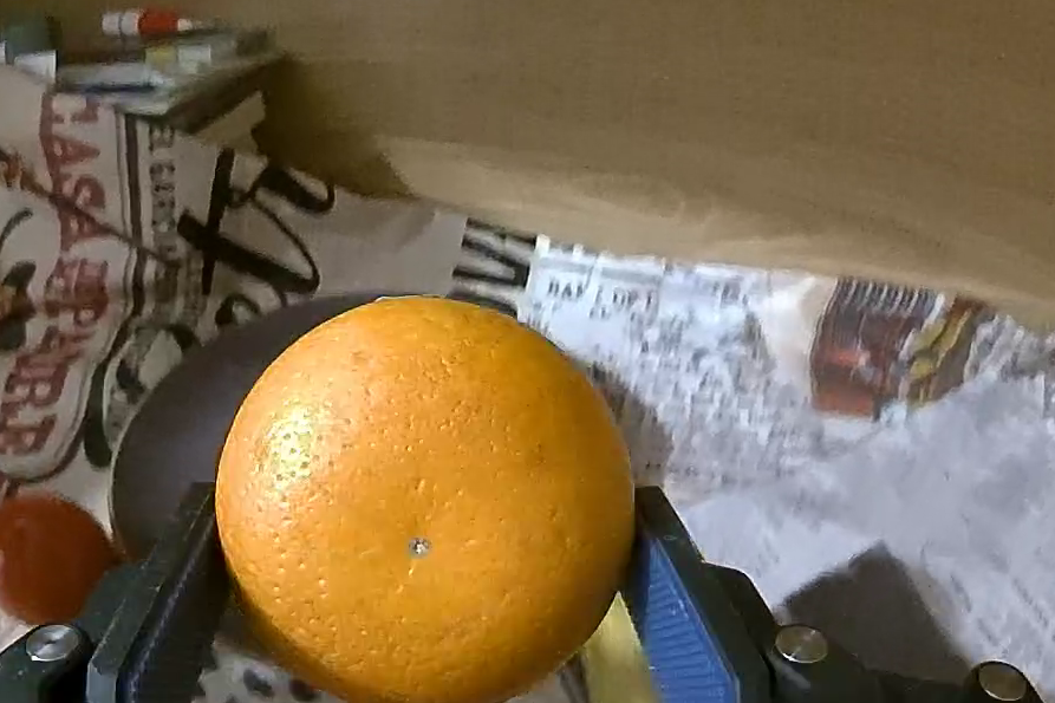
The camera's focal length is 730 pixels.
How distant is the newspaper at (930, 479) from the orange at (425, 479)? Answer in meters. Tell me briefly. Around 0.294 m, point to point.
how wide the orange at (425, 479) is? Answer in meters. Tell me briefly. 0.056 m wide.
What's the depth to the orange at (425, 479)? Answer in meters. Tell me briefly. The camera is 0.089 m from the orange at (425, 479).
